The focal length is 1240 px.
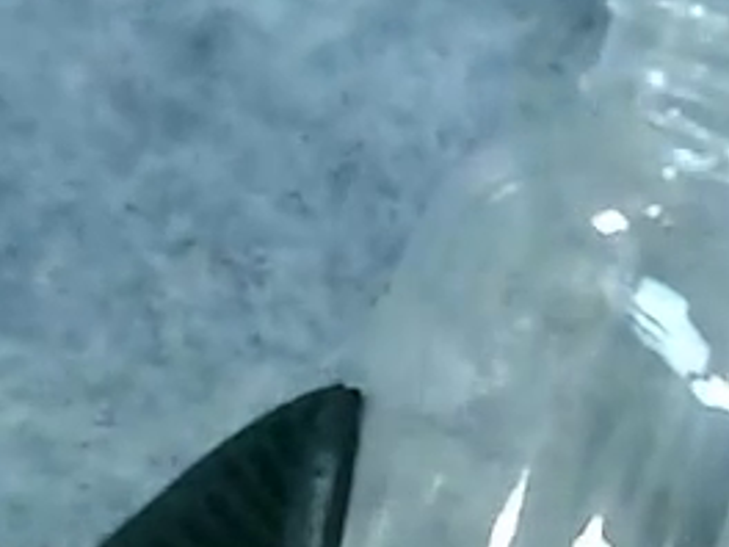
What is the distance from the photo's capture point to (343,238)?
0.435 feet

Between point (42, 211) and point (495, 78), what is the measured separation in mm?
50

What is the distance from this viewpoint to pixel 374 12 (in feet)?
0.399

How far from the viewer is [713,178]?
11.4 centimetres

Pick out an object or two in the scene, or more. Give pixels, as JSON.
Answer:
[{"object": "open bottle", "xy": [592, 238]}]

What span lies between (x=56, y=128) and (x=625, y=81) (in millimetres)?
58

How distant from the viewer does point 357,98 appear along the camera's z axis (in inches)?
4.95

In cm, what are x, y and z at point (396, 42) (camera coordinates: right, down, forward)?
(0.3, -2.3, 12.3)

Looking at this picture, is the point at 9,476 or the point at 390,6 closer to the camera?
the point at 390,6

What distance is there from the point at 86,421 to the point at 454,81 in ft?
0.189

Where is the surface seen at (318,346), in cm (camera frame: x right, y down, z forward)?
(-0.5, 0.8, 13.9)

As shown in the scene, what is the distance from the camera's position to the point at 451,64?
0.123 metres

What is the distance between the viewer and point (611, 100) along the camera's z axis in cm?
11.8

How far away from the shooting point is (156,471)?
0.487 ft

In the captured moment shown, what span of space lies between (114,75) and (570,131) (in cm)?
4.6

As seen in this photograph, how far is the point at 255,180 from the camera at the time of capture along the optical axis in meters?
0.131
